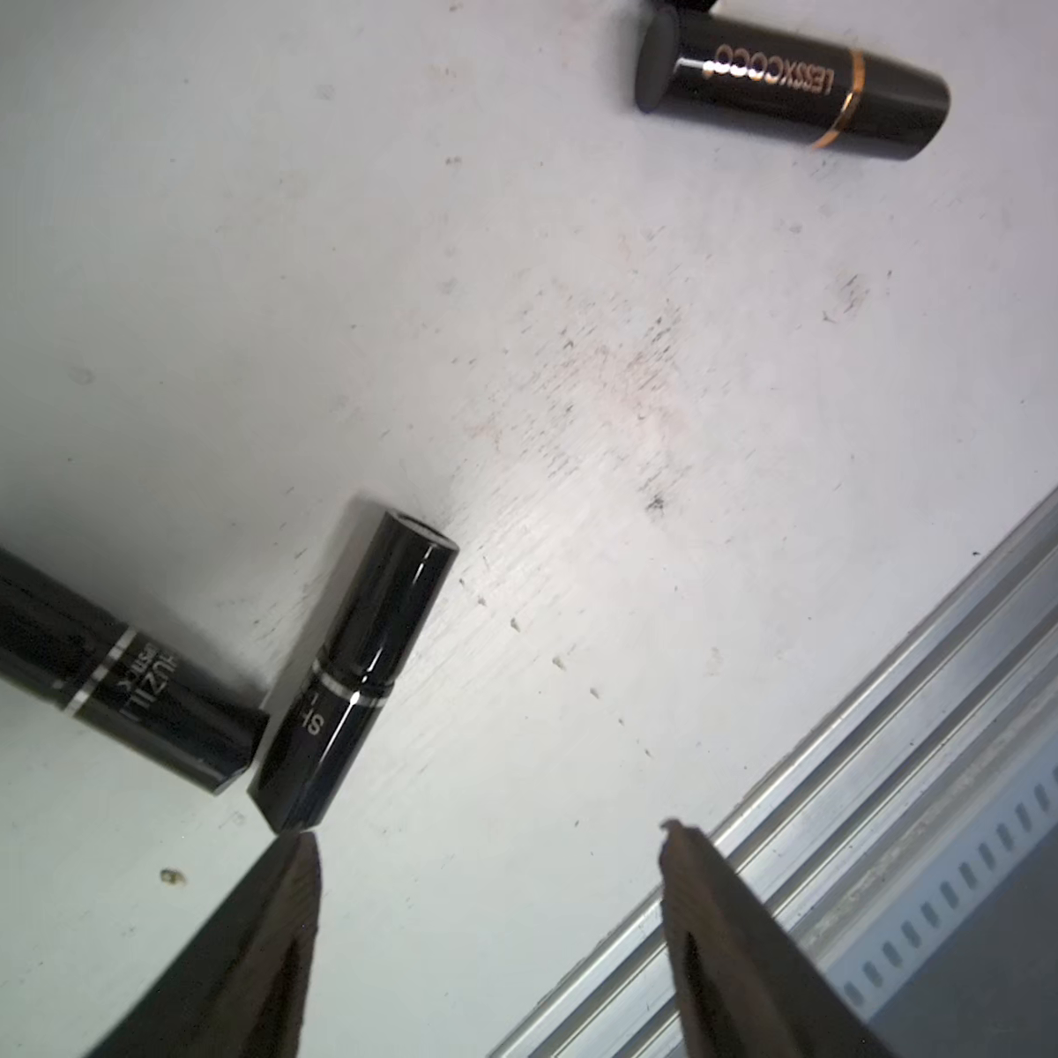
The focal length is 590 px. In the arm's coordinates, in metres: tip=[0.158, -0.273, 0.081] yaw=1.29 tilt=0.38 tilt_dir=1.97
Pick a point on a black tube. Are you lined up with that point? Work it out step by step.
Black tube: pixel (354, 683)
Spot straight below the gripper: (416, 656)
Offset right in the picture ≈ -0.017 m
Offset up in the picture ≈ 0.004 m
Picture right, in the arm's axes = (cos(yaw), sin(yaw)) = (cos(1.29), sin(1.29)) = (0.277, 0.961)
Picture up, in the arm's axes = (-sin(yaw), cos(yaw)) = (-0.961, 0.277)
Move = offset right * picture right + offset up * picture up = -0.017 * (0.277, 0.961) + 0.004 * (-0.961, 0.277) = (-0.009, -0.015) m
Goal = tip + move = (0.158, -0.273) + (-0.009, -0.015) = (0.149, -0.288) m
Length of the move = sqrt((-0.009)^2 + (-0.015)^2) = 0.017 m
Lined up (within 0.02 m)? 0.017 < 0.02, so yes
